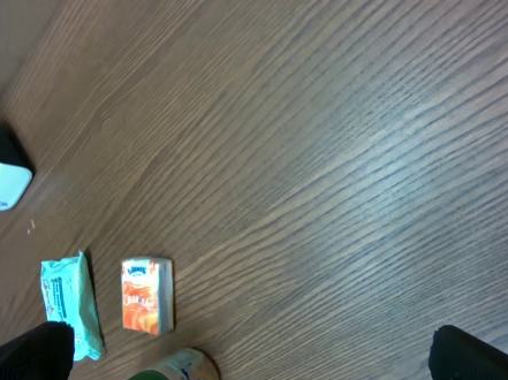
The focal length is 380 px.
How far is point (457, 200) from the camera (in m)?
0.267
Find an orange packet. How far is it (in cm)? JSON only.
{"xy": [145, 271], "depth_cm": 38.1}
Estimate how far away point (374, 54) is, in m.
0.291
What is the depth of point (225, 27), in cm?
35.7
